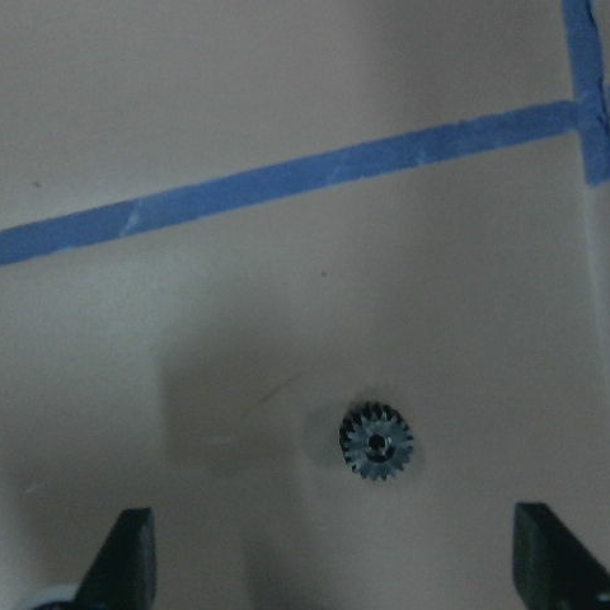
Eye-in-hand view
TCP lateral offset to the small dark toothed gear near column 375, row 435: Right 1.6 centimetres
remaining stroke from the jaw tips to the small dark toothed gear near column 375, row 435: 2.5 centimetres
